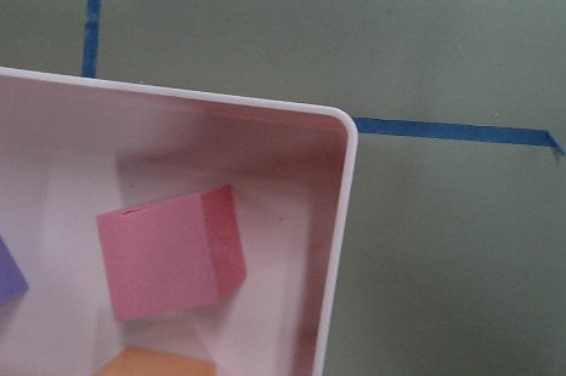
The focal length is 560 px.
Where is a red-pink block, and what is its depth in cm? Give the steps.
Pixel: (171, 251)
Endpoints: (106, 266), (239, 241)
Span in pixels = √((239 − 106)² + (266 − 241)²) = 135 px
True span ≈ 8.0 cm
Distance from the camera = focal length × true span / span in pixels = 560 × 8.0 / 135 = 33.2 cm
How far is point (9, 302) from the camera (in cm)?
39.0
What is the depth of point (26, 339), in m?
0.39
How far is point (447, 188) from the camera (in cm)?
35.9
